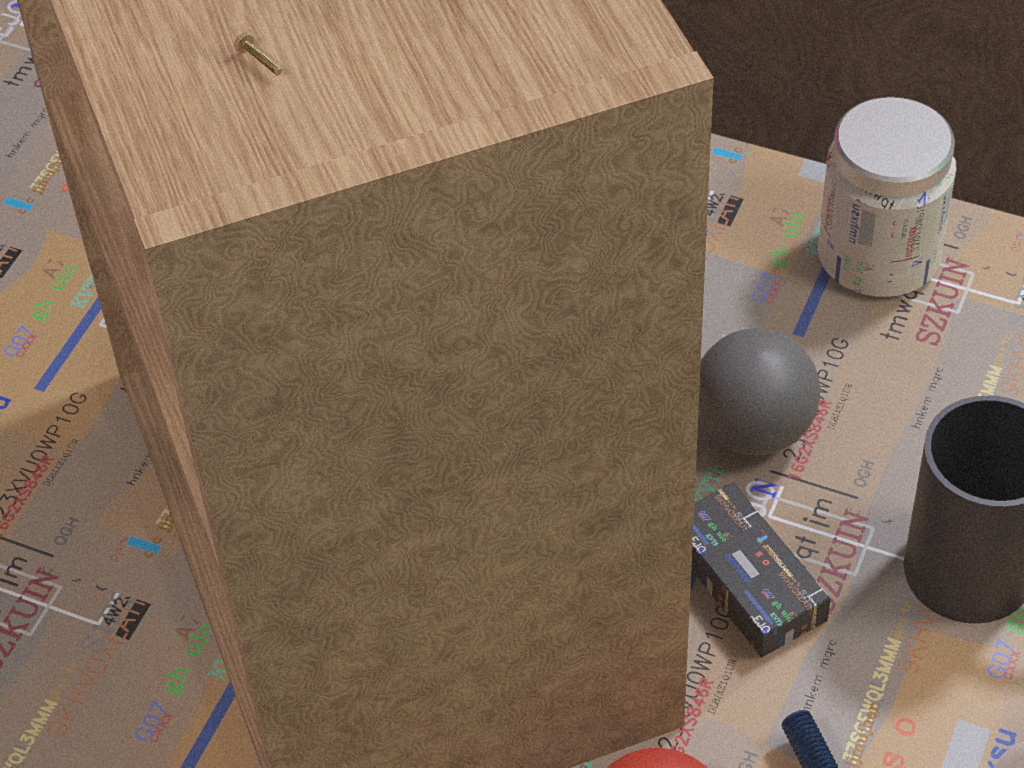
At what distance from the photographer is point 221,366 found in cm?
77.9

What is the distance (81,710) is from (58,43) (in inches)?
12.88

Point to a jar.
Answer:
(886, 197)

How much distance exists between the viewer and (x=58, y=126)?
41.66 inches

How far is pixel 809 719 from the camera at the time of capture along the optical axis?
1076 mm

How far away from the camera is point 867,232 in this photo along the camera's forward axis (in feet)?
4.01

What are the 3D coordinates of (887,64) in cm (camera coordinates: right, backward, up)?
(28.2, -170.1, 24.0)

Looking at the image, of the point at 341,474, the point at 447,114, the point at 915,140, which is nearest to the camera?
the point at 447,114

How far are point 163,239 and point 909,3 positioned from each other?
1032mm

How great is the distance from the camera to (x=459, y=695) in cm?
100.0

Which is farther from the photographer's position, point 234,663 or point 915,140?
point 915,140

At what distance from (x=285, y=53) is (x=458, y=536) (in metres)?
0.23

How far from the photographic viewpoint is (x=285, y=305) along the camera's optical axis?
768 millimetres

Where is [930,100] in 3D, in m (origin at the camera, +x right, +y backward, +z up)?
(0.317, -1.711, 0.214)

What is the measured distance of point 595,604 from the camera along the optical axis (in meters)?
0.99

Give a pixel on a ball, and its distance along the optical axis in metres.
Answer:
[757,391], 1.153 metres

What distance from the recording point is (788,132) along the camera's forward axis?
1.80 meters

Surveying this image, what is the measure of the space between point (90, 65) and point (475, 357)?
172mm

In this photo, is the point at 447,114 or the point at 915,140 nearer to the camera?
the point at 447,114
